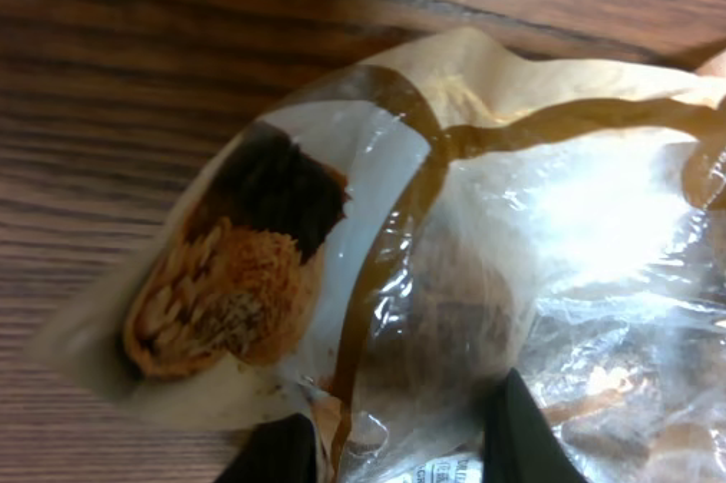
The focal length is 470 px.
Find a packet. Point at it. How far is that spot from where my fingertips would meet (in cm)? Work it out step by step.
Where the fingertips would meet: at (388, 396), depth ≈ 9.5 cm
Packet: at (484, 211), depth ≈ 8.0 cm
Ahead = object depth − fingertip depth = 8.0 − 9.5 = -1.5 cm
Right of the fingertips ≈ 1.7 cm
Down from the fingertips ≈ -3.7 cm
Straight-line distance = √(ahead² + right² + down²) = √((-1.5)² + 1.7² + (-3.7)²) = 4.3 cm
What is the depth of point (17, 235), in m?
0.089
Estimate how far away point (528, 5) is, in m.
0.079
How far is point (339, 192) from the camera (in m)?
0.072
